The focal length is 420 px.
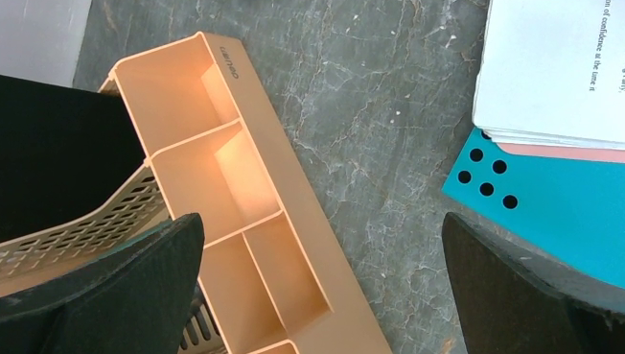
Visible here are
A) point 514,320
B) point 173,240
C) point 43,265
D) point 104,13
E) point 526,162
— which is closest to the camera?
point 514,320

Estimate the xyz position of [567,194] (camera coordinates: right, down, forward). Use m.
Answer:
(0.138, 0.009, 0.219)

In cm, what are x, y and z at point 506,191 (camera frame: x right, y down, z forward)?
(11.3, 0.8, 23.6)

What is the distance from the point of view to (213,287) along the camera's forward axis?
0.992ft

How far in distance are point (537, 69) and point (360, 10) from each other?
5.25 inches

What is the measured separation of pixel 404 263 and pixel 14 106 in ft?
1.023

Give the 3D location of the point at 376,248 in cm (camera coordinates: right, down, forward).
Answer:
(4.9, 5.5, 31.5)

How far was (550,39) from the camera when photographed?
0.695ft

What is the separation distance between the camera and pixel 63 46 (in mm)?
542

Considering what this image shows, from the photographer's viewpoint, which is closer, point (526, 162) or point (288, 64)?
point (526, 162)

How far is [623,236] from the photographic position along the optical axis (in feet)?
0.675

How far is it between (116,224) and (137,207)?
0.041 meters

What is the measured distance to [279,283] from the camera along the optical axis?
1.012 feet

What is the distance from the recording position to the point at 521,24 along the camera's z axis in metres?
0.219

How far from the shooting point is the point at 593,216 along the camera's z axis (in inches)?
8.37

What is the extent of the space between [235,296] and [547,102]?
242 mm

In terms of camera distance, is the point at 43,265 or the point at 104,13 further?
the point at 104,13

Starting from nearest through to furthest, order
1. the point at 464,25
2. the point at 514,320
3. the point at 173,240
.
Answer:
the point at 514,320
the point at 173,240
the point at 464,25

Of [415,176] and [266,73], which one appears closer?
[415,176]

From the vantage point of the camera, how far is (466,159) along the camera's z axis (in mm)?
248

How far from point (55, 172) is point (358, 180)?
0.865 ft

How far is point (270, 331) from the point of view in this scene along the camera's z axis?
1.027 feet

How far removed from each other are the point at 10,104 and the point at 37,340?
31.6cm
